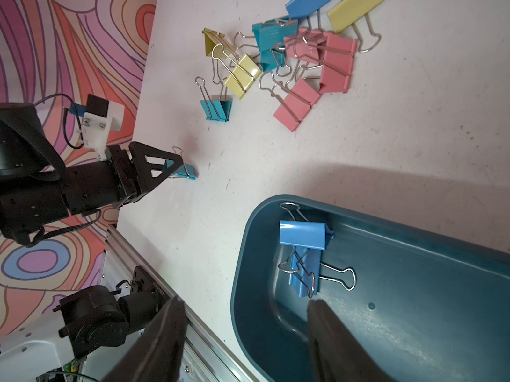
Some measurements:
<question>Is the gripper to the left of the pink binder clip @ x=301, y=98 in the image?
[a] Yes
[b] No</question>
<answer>[a]</answer>
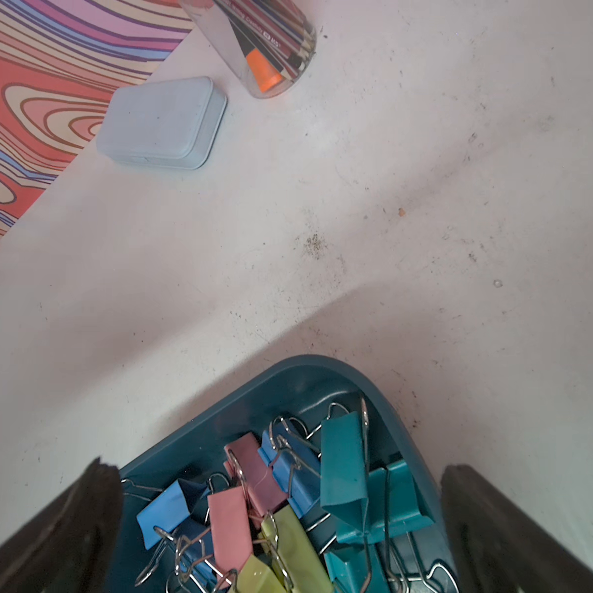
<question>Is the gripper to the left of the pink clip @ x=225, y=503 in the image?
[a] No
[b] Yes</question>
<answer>[a]</answer>
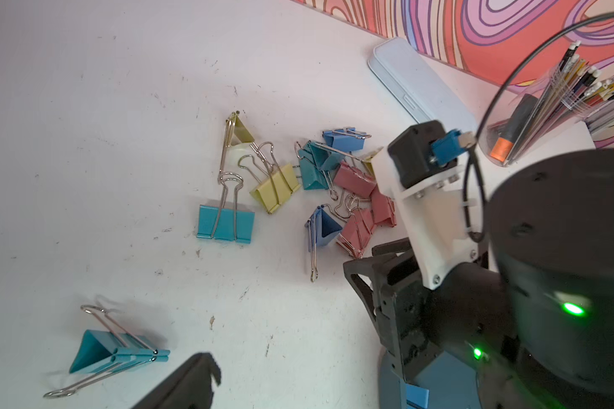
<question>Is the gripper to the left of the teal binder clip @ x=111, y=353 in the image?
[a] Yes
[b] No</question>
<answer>[b]</answer>
